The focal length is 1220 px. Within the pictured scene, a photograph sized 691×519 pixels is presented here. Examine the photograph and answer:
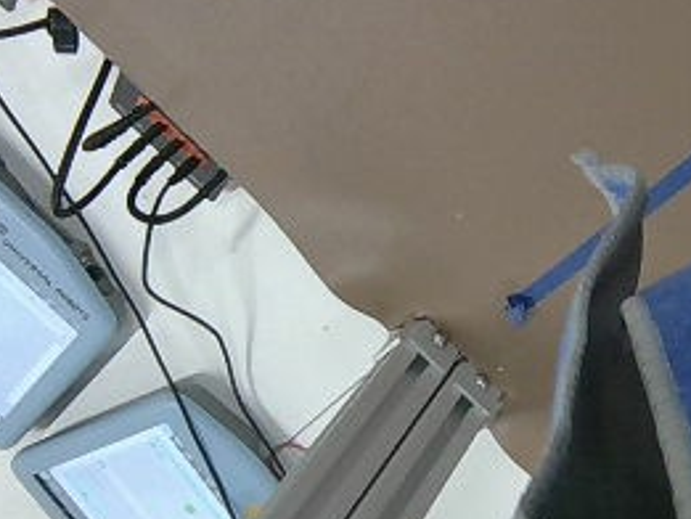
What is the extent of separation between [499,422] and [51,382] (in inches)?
16.53

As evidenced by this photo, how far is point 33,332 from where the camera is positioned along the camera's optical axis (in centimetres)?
95.1

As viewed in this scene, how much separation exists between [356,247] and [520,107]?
0.134 meters

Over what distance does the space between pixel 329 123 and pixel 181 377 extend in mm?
359

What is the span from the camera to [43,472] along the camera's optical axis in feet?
3.348

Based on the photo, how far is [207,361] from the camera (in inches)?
36.12

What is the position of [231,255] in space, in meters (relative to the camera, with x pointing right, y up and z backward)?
(-0.076, 0.003, -0.858)

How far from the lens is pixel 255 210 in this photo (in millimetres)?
828

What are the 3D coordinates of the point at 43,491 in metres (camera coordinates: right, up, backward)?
(-0.237, -0.185, -1.032)

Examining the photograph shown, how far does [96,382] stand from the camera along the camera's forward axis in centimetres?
98.2

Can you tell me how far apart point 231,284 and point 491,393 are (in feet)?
0.887

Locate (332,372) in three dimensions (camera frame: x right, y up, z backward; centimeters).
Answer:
(-0.8, -7.9, -87.2)

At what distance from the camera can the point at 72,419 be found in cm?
101.1

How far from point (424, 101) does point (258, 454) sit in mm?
395

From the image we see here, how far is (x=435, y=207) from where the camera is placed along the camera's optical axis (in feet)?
2.066

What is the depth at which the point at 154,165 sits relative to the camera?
777mm

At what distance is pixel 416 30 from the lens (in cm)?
58.3
